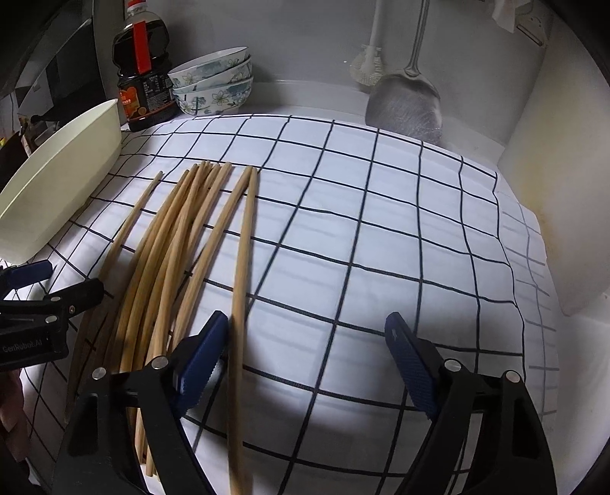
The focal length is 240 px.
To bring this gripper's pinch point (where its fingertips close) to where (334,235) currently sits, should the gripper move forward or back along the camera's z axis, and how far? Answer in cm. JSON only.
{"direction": "forward", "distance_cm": 2.8}

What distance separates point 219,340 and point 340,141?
201 mm

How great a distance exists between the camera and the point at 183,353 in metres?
0.075

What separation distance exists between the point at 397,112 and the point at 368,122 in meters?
0.036

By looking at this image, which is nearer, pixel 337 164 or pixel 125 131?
pixel 337 164

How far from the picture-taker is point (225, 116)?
232 millimetres

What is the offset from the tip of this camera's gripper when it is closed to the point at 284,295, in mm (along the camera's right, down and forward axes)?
(-13, -16, 2)

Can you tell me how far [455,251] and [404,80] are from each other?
7.82 inches

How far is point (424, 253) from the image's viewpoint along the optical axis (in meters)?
0.151

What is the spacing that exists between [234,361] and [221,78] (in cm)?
29.5

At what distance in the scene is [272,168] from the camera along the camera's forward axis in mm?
198

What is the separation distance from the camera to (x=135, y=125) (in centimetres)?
26.3

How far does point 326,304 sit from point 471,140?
13.88 inches

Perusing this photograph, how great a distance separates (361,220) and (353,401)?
12.0 centimetres

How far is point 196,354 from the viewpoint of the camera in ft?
0.250

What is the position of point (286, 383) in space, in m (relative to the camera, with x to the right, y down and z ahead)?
(-0.010, 0.061, 0.104)

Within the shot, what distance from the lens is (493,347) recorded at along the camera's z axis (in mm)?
108

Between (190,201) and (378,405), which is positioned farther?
(190,201)

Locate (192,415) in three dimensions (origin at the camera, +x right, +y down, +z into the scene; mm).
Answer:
(-57, 78, 89)

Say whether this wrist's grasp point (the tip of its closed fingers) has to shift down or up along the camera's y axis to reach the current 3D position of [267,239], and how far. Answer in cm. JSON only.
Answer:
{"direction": "up", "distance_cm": 5.0}

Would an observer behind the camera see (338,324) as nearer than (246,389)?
No

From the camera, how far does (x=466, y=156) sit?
0.269 m

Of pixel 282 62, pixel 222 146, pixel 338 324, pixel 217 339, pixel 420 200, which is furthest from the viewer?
pixel 282 62

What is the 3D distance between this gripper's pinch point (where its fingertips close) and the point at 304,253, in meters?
0.044

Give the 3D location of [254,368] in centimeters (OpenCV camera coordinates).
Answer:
(-2.6, 5.5, 10.7)

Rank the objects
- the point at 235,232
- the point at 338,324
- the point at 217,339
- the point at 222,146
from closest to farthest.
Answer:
1. the point at 217,339
2. the point at 338,324
3. the point at 235,232
4. the point at 222,146

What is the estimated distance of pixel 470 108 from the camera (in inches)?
9.13
